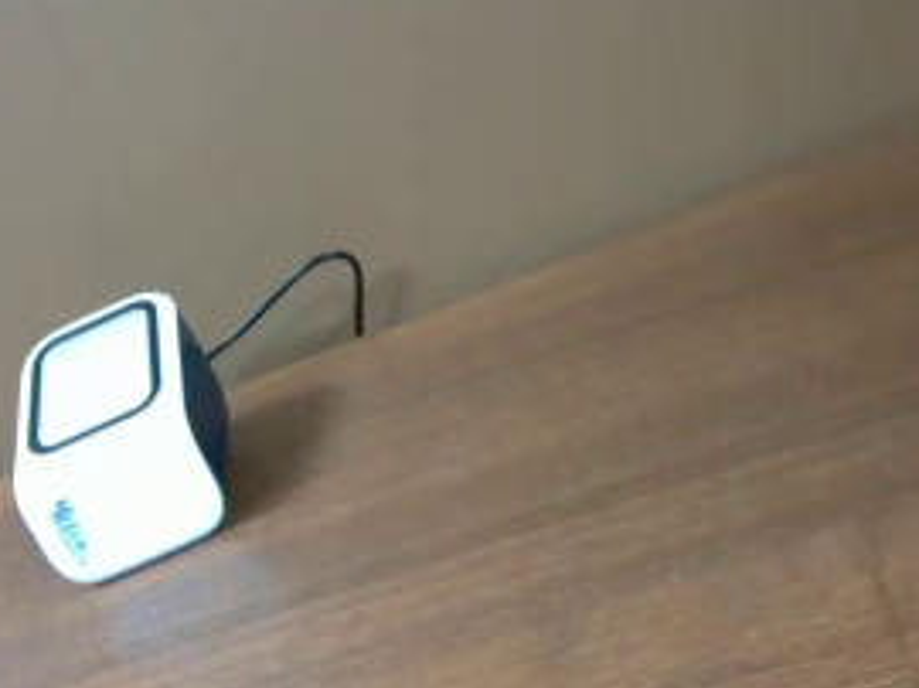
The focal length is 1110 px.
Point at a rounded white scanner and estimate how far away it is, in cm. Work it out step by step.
Pixel: (120, 393)
Endpoints: (15, 481), (222, 395)
Size in pixels = sqrt((222 - 15)^2 + (481 - 395)^2) = 224 px
Actual size ≈ 10.3 cm
Distance from the camera = focal length * actual size / size in pixels = 1110 * 10.3 / 224 = 51.0 cm
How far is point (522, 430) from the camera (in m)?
0.49
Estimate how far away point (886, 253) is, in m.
0.50
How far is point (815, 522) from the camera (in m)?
0.37
